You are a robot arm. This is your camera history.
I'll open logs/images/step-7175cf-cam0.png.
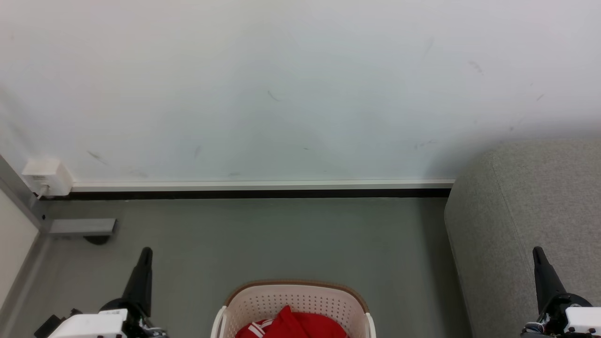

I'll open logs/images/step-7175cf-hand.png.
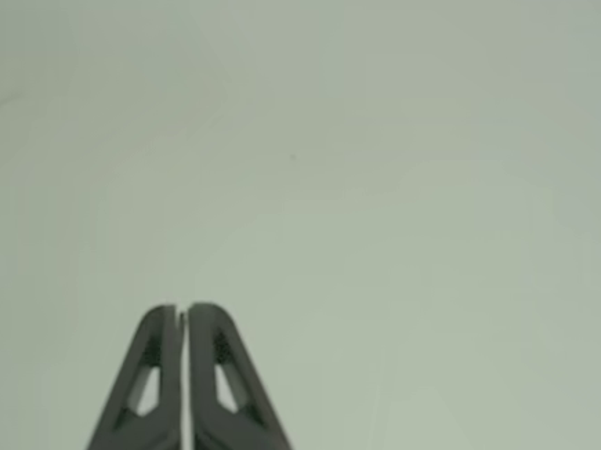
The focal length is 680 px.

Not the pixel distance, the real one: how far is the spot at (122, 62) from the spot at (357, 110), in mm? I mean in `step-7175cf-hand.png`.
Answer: 200
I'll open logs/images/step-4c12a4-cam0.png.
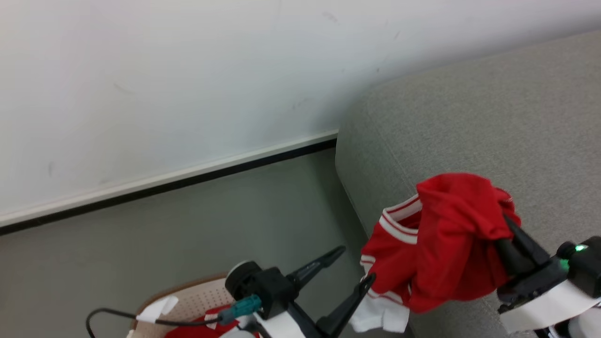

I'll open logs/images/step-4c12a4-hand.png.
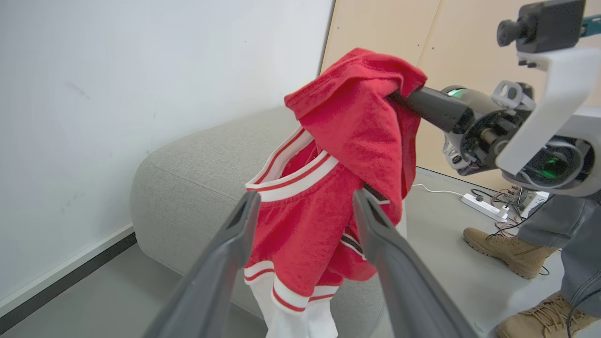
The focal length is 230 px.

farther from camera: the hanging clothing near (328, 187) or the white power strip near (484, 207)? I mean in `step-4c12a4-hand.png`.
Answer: white power strip
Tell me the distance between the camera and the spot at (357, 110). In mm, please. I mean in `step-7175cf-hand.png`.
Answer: 593
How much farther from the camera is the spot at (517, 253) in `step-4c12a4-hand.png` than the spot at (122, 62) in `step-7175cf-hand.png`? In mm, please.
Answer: 260
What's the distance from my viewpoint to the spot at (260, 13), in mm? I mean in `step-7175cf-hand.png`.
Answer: 542
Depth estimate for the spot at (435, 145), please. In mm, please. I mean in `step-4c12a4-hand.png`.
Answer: 1488
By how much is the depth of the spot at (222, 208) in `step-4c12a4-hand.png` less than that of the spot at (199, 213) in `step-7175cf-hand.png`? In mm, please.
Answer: 213
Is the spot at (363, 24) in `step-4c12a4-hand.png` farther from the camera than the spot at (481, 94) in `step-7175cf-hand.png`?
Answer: yes
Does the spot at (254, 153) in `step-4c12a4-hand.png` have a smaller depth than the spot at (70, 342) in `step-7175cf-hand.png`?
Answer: yes
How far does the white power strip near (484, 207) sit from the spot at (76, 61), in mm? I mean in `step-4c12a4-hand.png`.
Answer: 1643
